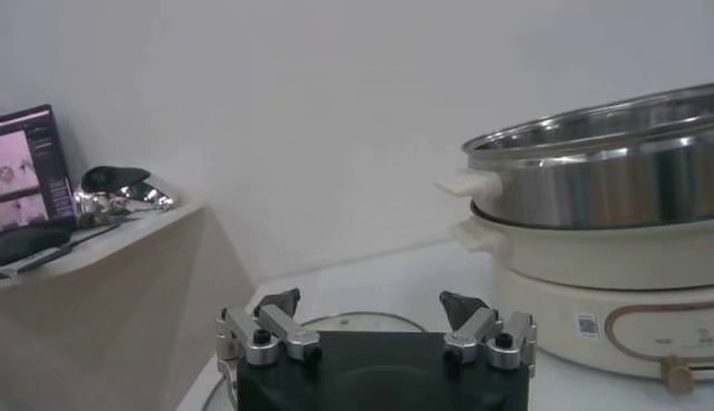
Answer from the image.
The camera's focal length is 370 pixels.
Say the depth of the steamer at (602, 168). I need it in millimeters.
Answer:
271 mm
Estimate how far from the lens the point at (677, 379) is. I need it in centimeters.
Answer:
28.9 cm
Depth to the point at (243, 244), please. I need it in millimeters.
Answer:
784 mm
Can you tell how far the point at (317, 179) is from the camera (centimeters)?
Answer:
74.7 cm
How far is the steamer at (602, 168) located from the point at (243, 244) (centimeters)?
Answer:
67.7 cm
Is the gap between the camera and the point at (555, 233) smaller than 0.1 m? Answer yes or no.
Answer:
no
